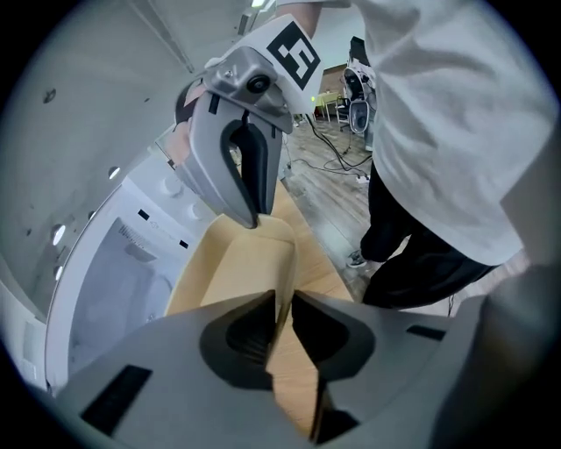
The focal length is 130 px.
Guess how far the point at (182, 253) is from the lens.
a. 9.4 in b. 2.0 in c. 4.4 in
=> a. 9.4 in
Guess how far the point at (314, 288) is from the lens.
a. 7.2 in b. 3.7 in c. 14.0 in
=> a. 7.2 in
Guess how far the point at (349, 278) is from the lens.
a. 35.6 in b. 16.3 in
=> a. 35.6 in
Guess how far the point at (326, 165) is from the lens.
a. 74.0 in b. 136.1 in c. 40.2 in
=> a. 74.0 in
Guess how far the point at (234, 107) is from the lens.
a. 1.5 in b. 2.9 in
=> b. 2.9 in
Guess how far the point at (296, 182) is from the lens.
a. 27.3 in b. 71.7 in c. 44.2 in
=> b. 71.7 in
